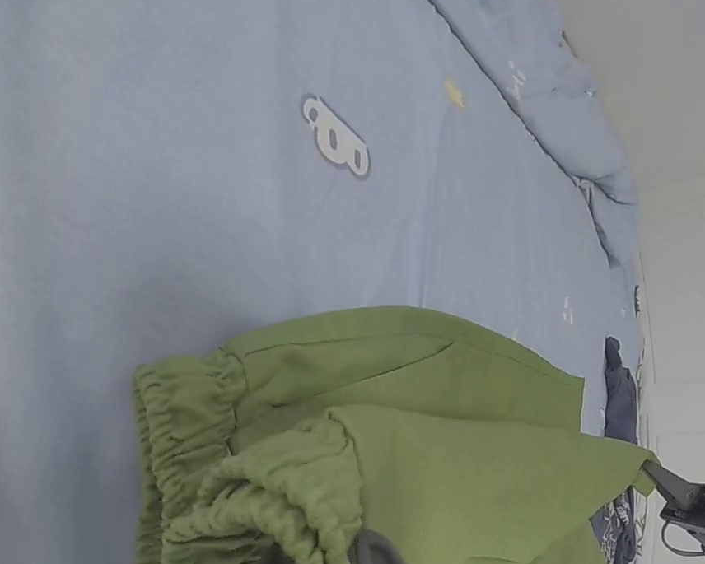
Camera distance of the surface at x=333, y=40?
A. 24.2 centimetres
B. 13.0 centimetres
A. 24.2 centimetres
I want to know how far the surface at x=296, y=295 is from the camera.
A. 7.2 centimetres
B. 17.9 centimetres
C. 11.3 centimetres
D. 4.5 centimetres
B. 17.9 centimetres
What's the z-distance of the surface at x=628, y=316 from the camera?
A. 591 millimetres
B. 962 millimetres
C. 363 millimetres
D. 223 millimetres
B. 962 millimetres
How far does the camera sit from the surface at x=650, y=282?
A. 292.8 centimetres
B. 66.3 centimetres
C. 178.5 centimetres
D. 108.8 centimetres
D. 108.8 centimetres
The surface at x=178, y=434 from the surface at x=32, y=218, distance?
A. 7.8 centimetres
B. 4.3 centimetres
A. 7.8 centimetres
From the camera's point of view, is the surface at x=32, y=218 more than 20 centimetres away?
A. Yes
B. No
B. No
